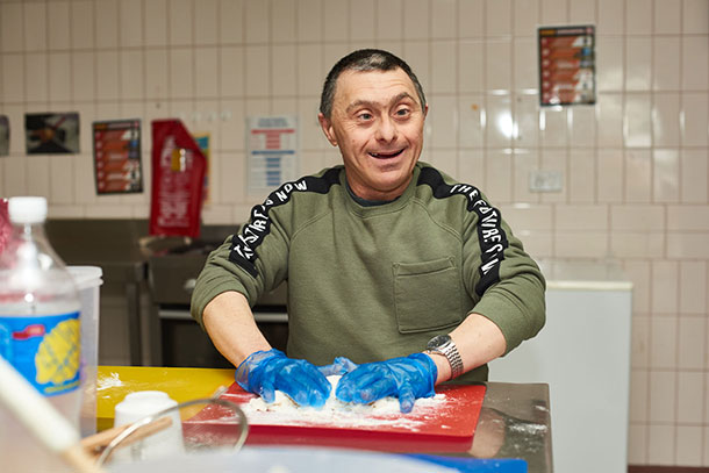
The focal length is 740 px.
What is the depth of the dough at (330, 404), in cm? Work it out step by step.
Opposite edges: (246, 403), (399, 403)
Actual span ≈ 23.1 cm
Apparent span = 399 - 246 = 153 px
Distance = focal length · actual span / apparent span = 740 · 23.1 / 153 = 111.7 cm
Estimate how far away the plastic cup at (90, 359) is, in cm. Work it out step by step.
Opposite edges: (82, 265), (96, 431)
Actual span ≈ 20.7 cm
Apparent span = √((96 - 82)² + (431 - 265)²) = 167 px
Distance = focal length · actual span / apparent span = 740 · 20.7 / 167 = 91.7 cm
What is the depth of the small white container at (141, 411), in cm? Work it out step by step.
Opposite edges: (147, 390), (147, 458)
Actual span ≈ 7.5 cm
Apparent span = 458 - 390 = 68 px
Distance = focal length · actual span / apparent span = 740 · 7.5 / 68 = 81.6 cm
